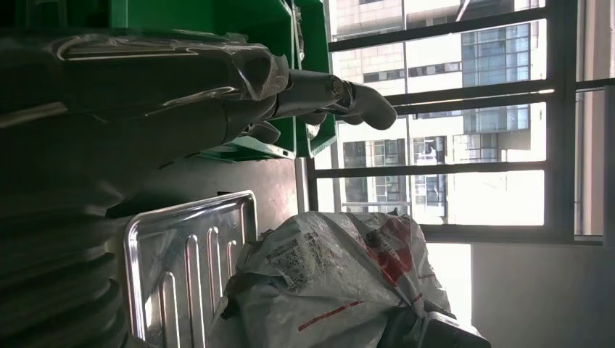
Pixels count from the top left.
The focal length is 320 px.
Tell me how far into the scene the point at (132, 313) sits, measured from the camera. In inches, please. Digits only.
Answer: 10.2
